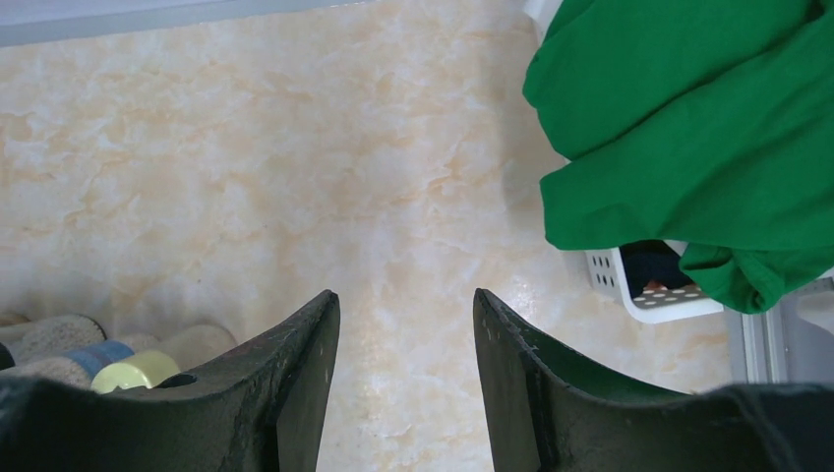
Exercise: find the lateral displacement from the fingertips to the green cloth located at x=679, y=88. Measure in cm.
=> 15.7cm right, more or less.
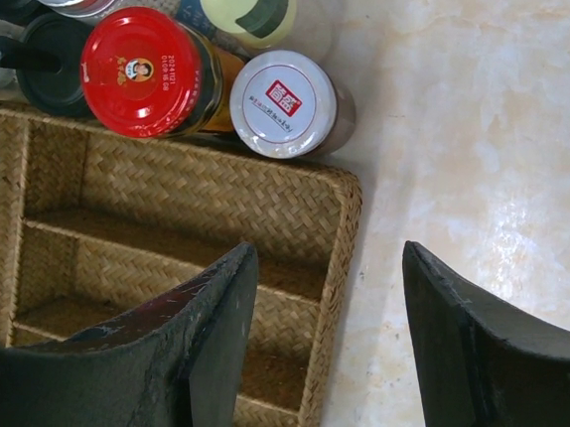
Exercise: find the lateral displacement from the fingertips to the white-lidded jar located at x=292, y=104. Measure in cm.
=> 2.3cm left, more or less.
